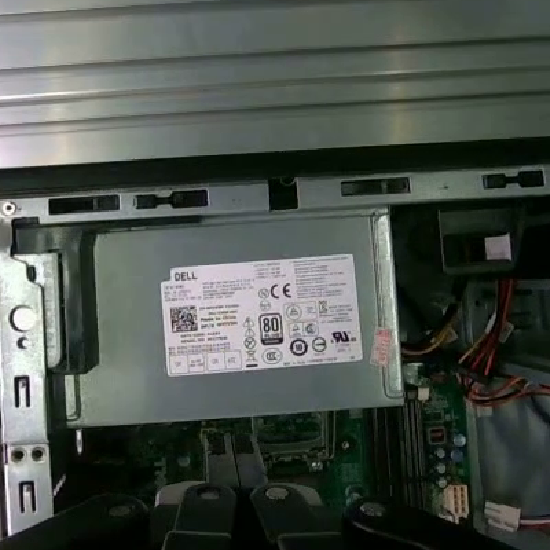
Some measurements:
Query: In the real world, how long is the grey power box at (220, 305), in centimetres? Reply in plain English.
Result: The longest visible dimension of the grey power box at (220, 305) is 15.1 cm.
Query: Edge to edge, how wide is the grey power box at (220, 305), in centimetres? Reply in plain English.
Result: The grey power box at (220, 305) is approximately 9.1 cm in width.
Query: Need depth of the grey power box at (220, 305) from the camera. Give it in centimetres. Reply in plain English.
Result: The grey power box at (220, 305) is at a depth of 21.5 cm.
